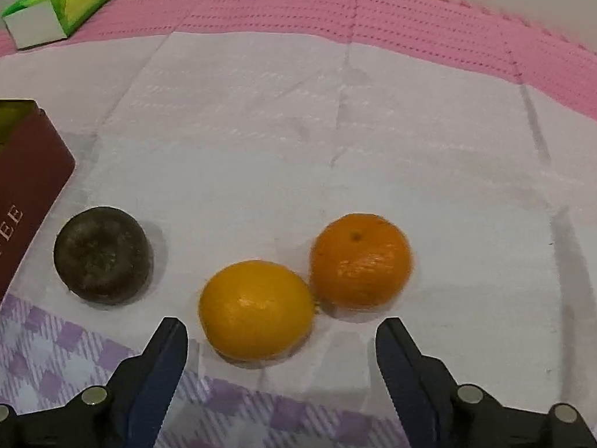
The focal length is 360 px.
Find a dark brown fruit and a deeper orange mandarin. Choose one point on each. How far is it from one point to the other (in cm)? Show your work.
Dark brown fruit: pixel (104, 255), depth ≈ 13.4 cm
Deeper orange mandarin: pixel (361, 258), depth ≈ 12.2 cm
Offset in the image plane ≈ 10.1 cm
Depth offset = 13.4 - 12.2 = 1.2 cm
Total distance = √(offset in the image plane² + depth offset²) = √(10.1² + 1.2²) = 10.2 cm
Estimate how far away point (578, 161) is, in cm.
17.8
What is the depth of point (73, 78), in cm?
25.0
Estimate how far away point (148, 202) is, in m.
0.17
